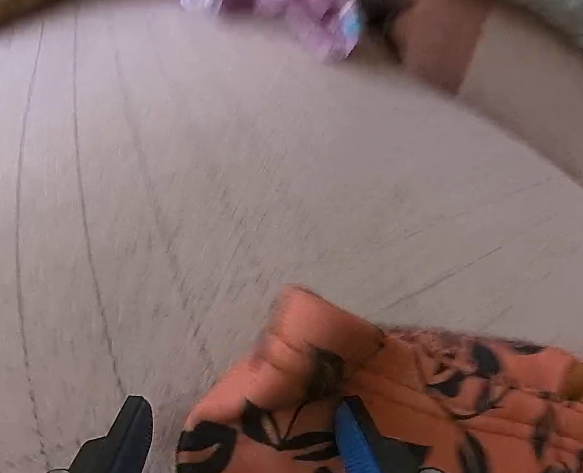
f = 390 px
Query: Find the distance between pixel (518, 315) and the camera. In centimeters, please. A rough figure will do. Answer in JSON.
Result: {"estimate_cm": 22}
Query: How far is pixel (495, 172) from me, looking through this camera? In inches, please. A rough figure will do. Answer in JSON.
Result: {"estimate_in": 13}
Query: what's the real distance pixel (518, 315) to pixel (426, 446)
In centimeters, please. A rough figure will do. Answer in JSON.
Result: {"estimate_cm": 14}
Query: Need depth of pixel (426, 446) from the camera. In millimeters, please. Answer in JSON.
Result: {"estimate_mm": 129}
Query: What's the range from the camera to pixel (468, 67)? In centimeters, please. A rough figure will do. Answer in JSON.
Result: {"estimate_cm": 41}
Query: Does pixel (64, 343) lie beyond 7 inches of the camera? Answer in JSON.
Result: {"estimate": false}
